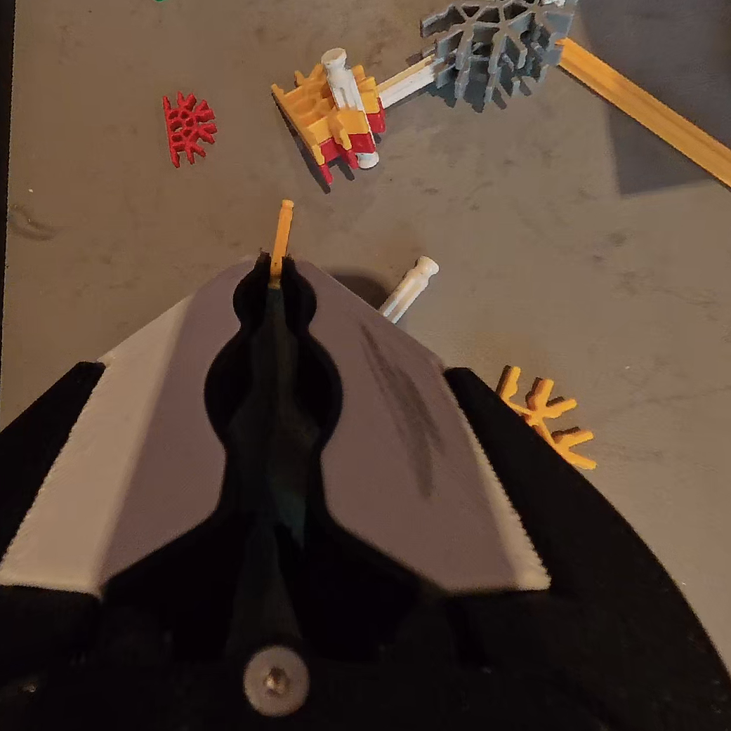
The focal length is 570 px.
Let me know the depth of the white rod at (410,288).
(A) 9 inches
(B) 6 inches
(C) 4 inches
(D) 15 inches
B
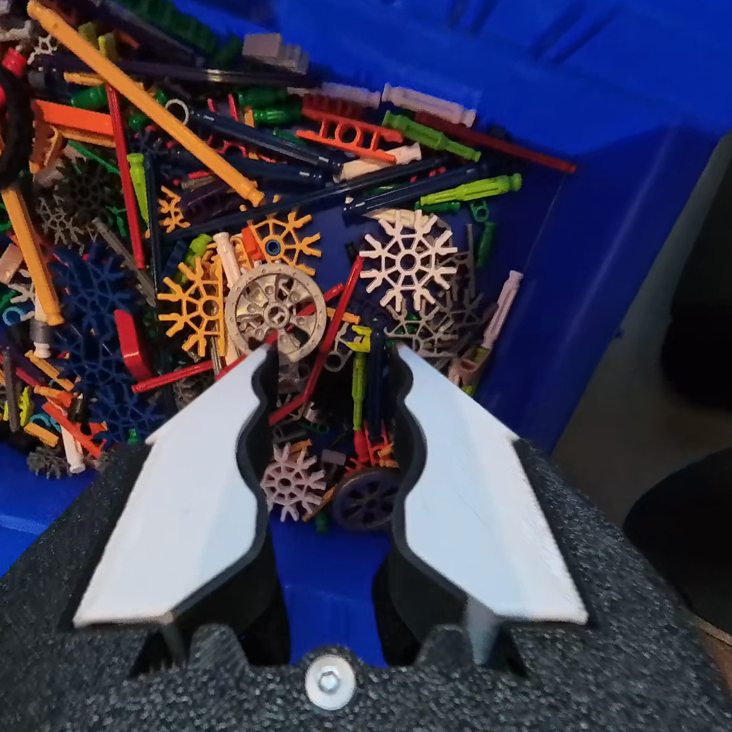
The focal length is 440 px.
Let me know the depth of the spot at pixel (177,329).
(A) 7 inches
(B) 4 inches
A
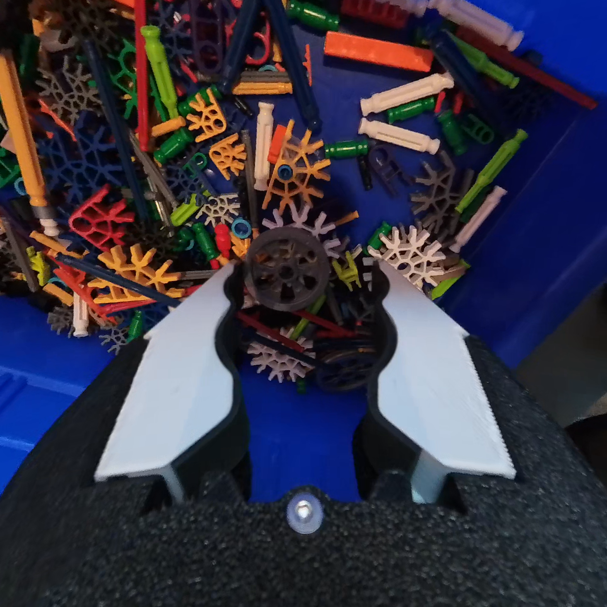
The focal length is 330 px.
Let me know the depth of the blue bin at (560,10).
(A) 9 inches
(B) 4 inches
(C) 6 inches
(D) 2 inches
B
